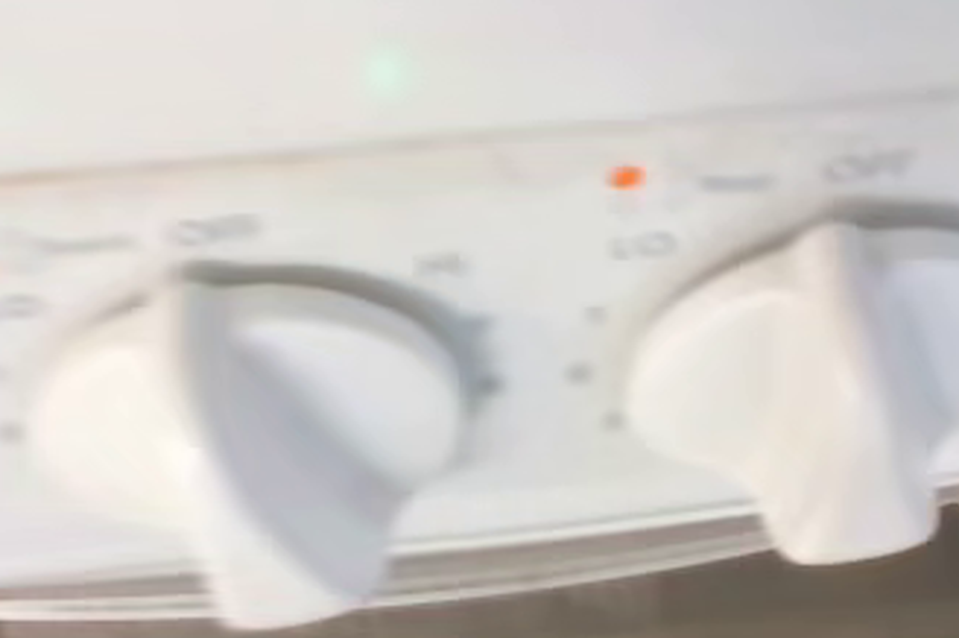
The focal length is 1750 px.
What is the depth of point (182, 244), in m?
0.185
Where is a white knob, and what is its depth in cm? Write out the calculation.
Position in the image: (814, 376)
Opposite edges: (751, 495), (915, 228)
Apparent span = √((915 − 751)² + (495 − 228)²) = 313 px
Physical span ≈ 3.8 cm
Distance from the camera = focal length × physical span / apparent span = 1750 × 3.8 / 313 = 21.2 cm
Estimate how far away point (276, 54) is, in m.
0.162
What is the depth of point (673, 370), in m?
0.204
